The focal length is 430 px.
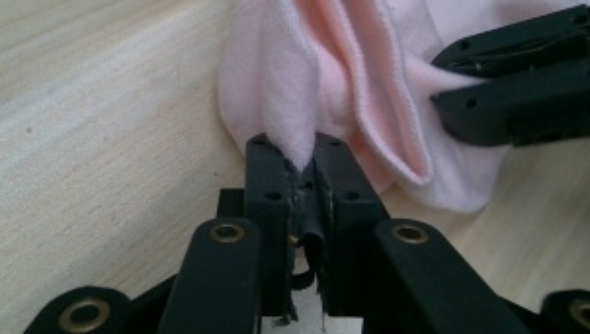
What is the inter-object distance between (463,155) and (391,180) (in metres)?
0.028

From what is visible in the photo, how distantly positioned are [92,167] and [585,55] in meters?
0.123

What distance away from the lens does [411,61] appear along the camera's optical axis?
0.390 ft

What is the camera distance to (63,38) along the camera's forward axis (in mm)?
109

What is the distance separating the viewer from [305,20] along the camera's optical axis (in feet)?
0.323

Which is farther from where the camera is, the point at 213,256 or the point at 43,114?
the point at 43,114

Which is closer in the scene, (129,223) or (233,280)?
(233,280)

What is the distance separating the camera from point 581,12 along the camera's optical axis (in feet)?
0.364

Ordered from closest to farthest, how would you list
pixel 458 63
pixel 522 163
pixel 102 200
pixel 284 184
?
1. pixel 284 184
2. pixel 102 200
3. pixel 458 63
4. pixel 522 163

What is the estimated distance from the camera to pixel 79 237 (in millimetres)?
94

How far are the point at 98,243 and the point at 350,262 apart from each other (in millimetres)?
59

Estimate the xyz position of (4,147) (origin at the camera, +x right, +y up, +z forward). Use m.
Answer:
(-0.069, 0.004, 0.094)

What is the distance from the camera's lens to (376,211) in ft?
0.237

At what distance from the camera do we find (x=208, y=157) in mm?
113

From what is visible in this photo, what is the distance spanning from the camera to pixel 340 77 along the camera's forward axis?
0.330 feet

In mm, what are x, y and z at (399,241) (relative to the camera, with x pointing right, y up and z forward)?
(15, -11, 65)

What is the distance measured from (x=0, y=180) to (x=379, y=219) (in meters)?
0.084

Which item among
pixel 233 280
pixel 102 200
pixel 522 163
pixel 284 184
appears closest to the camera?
pixel 233 280

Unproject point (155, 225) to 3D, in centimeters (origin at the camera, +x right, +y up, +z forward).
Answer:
(-3.4, -1.4, 10.1)

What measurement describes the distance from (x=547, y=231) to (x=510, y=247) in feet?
0.061

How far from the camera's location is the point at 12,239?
0.290 ft

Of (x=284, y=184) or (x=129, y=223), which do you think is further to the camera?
(x=129, y=223)

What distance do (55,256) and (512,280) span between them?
128 mm
